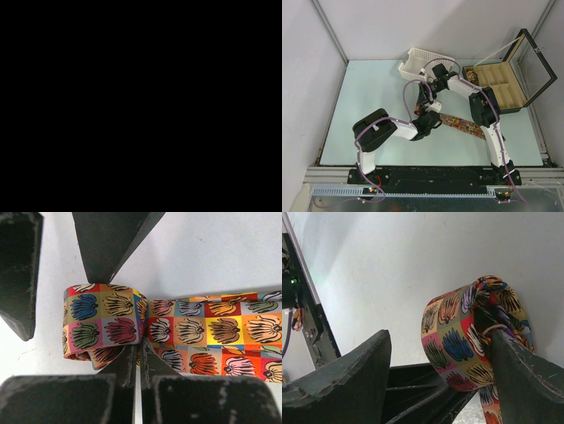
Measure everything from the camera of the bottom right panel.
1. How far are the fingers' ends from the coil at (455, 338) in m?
0.009m.
